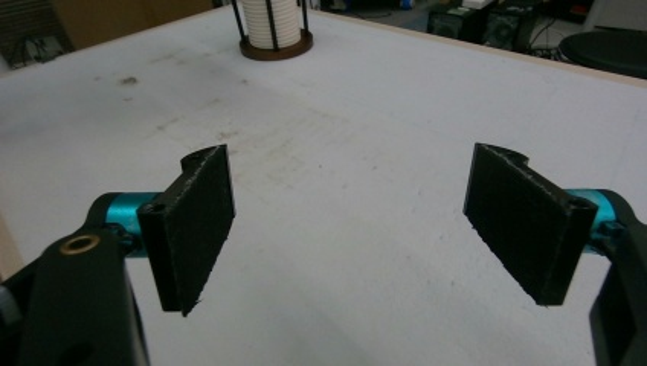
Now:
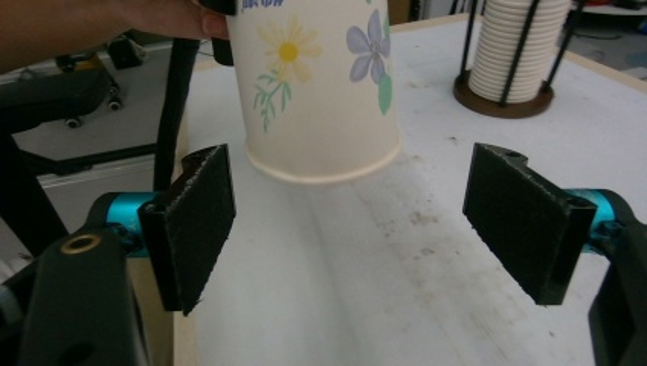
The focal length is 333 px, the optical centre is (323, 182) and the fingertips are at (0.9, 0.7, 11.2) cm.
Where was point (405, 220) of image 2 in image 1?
[213, 140]
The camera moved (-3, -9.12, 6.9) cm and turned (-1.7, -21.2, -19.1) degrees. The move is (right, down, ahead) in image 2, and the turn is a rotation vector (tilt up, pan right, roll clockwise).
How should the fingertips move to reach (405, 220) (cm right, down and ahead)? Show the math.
In image 1: (213, 140)
Lens distortion: small
Without the rotation = (213, 140) rotated by (1.7, 21.2, 19.1) degrees = (358, 119)
Disparity in y = 119 − 220 = -101 px
Pixels from centre = 119 − 182 = -63 px
Depth = (focal length × move down − pixels from centre × move ahead) ÷ disparity = (333 × (-9.12) − (-63) × 6.9) ÷ (-101) = (-3036.96 − (-434.7)) ÷ (-101) = -2602.26 ÷ (-101) = 25.8 cm
Right of the camera = (x − centre x) × depth ÷ focal length = (405 − 323) × 25.8 ÷ 333 = 6.4 cm
Down from the camera = (y − centre y) × depth ÷ focal length = (220 − 182) × 25.8 ÷ 333 = 2.9 cm
From the fingertips = (right, down, depth) − fingertips = (6.4, 2.9, 25.8) − (0.9, 0.7, 11.2) = (5.5, 2.2, 14.6) cm
Between the fingers? no
